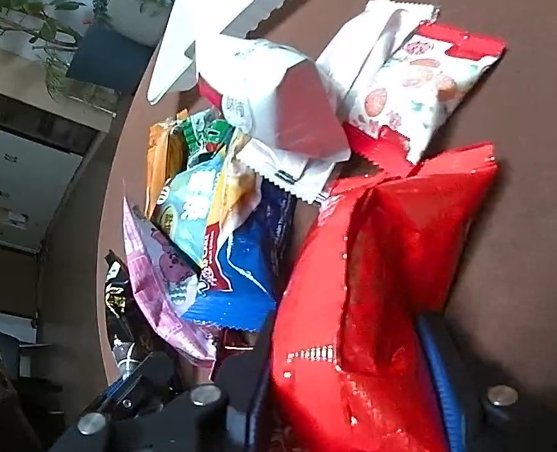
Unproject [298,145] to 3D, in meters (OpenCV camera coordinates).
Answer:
(0.007, -0.032, 0.156)

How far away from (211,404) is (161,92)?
299 mm

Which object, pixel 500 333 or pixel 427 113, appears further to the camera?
pixel 427 113

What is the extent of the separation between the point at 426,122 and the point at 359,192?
0.147 feet

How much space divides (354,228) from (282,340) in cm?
3.6

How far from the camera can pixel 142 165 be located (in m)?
0.391

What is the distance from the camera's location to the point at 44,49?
2228 millimetres

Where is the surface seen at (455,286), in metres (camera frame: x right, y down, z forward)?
(0.055, 0.019, 0.113)

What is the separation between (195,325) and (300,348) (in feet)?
0.409

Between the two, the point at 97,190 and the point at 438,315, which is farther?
the point at 97,190

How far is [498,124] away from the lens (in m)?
0.112

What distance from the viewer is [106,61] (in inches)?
87.84

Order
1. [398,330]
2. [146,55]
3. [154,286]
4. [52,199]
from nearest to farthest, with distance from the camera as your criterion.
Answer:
[398,330] < [154,286] < [146,55] < [52,199]

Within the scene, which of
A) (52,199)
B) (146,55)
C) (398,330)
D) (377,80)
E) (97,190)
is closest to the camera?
(398,330)

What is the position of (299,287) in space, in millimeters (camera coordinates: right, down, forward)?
(5, 16, 103)

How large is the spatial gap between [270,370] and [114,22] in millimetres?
2512

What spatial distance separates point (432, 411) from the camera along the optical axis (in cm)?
7.5

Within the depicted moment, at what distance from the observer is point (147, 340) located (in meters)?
0.234

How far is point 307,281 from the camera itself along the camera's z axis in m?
0.102

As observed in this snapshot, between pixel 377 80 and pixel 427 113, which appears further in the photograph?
pixel 377 80

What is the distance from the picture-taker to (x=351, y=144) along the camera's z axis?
16.1cm

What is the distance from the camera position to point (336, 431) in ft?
0.246

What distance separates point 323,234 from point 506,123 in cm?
7.0
